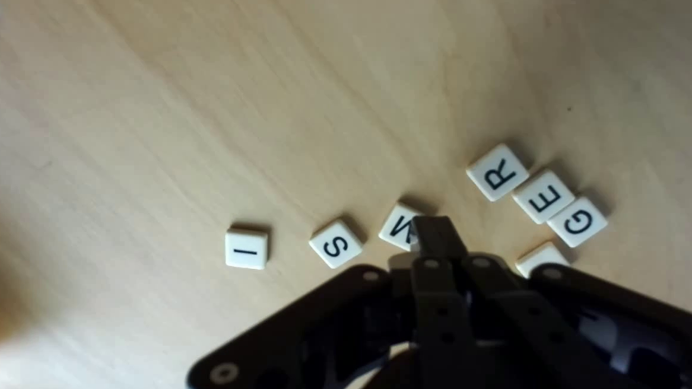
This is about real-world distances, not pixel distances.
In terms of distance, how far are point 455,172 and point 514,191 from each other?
0.027 meters

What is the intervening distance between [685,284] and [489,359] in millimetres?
164

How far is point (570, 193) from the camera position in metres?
0.176

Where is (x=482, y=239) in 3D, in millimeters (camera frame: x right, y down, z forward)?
(61, 20, 192)

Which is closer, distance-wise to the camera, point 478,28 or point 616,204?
point 478,28

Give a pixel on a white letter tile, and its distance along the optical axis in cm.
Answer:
(397, 224), 18.8 cm

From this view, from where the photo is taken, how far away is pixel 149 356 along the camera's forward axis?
239mm

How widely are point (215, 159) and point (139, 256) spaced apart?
67 mm

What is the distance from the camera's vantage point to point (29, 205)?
203 millimetres

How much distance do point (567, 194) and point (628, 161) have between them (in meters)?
0.027

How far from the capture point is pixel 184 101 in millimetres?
176

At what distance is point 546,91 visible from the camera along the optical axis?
0.163 m

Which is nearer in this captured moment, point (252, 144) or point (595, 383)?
point (595, 383)

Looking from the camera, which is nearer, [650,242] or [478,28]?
[478,28]

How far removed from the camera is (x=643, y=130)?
0.167 metres

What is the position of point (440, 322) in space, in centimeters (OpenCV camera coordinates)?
(2.0, 2.8, 9.4)

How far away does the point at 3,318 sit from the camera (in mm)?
235

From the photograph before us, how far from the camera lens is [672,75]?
15.8 centimetres
